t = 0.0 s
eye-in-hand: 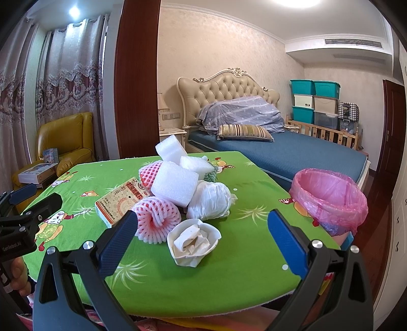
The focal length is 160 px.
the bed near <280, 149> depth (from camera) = 1172 millimetres
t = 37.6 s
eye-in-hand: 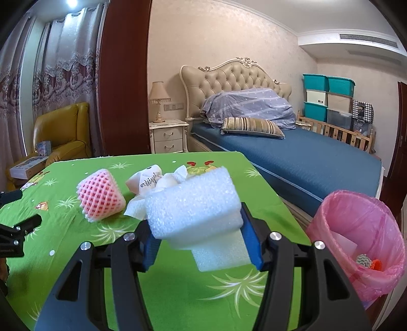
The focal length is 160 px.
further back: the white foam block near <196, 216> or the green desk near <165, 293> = the green desk
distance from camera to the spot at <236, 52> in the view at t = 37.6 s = 1882 millimetres
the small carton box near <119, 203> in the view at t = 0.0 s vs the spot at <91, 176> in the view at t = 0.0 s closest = the small carton box near <119, 203> in the view at t = 0.0 s
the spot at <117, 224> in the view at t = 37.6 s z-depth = 211 millimetres
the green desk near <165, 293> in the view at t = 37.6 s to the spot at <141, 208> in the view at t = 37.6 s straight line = 127 millimetres
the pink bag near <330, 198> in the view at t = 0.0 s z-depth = 381 millimetres
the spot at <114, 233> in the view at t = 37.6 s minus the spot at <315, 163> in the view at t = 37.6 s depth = -560 millimetres
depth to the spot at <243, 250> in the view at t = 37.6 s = 115 millimetres
